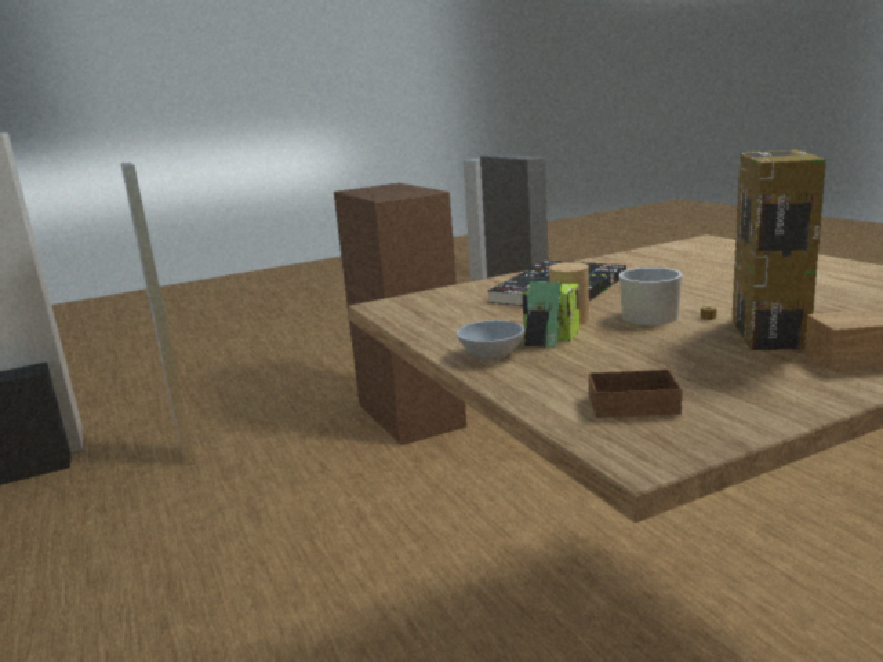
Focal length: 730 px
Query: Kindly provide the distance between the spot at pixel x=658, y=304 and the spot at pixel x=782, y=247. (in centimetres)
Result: Around 20.3 centimeters
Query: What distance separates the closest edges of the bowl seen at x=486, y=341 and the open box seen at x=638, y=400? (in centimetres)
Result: Around 14.9 centimeters
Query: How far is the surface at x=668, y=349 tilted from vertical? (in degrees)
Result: Around 90 degrees
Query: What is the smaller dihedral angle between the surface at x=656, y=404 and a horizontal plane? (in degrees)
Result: Around 90 degrees
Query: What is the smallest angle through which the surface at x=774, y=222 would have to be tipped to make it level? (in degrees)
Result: Around 90 degrees
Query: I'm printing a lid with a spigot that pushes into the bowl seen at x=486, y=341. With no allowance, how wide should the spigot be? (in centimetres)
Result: Around 8.6 centimeters
